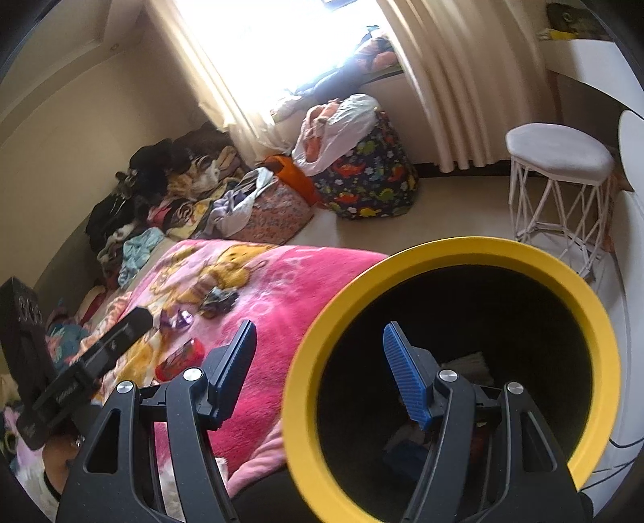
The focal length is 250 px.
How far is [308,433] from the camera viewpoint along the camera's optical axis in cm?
14.8

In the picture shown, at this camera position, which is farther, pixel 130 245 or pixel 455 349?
pixel 130 245

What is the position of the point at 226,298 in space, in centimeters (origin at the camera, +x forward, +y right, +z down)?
(37.1, -15.0, 5.5)

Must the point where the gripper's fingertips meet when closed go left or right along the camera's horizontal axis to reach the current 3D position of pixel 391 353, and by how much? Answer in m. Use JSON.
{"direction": "right", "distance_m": 0.030}

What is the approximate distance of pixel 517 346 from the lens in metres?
0.202

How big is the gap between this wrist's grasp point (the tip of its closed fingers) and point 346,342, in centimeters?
9.7

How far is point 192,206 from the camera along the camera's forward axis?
158.6cm

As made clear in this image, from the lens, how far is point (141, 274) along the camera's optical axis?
1.022 metres

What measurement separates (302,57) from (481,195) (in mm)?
1523

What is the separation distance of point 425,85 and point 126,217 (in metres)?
1.984

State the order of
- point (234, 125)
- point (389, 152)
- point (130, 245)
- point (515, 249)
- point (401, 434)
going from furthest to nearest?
point (234, 125), point (130, 245), point (389, 152), point (401, 434), point (515, 249)

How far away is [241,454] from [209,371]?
18.7 centimetres

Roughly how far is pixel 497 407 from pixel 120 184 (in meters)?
2.542

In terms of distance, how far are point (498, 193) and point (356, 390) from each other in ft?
3.927

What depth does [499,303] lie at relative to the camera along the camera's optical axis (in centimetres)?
20.1

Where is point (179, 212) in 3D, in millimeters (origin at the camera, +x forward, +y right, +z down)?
(1526, -1001, -371)

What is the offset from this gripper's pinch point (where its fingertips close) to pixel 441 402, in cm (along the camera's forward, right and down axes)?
(-6.5, 3.8, 0.8)

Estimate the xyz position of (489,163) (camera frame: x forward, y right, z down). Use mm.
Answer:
(931, 828, -493)

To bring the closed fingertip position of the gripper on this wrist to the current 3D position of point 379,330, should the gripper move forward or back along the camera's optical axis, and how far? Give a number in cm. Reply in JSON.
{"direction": "forward", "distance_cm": 10.5}

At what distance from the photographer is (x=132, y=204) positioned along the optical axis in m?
1.371

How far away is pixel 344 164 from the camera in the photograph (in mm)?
1033

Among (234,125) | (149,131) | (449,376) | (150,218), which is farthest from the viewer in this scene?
(149,131)

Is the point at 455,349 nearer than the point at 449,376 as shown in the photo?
No

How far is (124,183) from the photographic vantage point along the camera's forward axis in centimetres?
136.8

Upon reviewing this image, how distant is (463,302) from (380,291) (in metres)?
0.094

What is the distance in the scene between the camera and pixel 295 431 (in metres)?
0.148

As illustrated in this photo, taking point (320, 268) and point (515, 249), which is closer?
point (515, 249)
